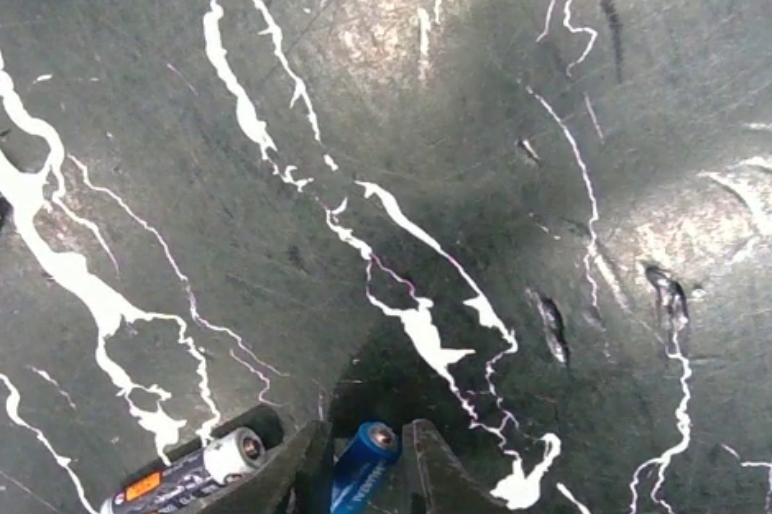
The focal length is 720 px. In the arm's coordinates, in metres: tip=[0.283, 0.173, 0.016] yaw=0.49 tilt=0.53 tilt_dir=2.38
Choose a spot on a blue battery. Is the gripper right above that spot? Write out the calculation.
Blue battery: at (367, 457)
Where the gripper would land: (362, 437)
Gap right in the image: about 0.000 m
Gap up in the image: about -0.004 m
Image right, in the arm's axes = (cos(yaw), sin(yaw)) = (cos(0.49), sin(0.49)) = (0.882, 0.471)
Image up, in the arm's axes = (-sin(yaw), cos(yaw)) = (-0.471, 0.882)
Move = gap right * image right + gap up * image up = 0.000 * (0.882, 0.471) + (-0.004) * (-0.471, 0.882) = (0.002, -0.004) m
Target = tip + move = (0.283, 0.173) + (0.002, -0.004) = (0.285, 0.169) m
Length of the move = sqrt(0.002^2 + (-0.004)^2) = 0.004 m
Lined up (within 0.02 m)? 0.004 < 0.02, so yes
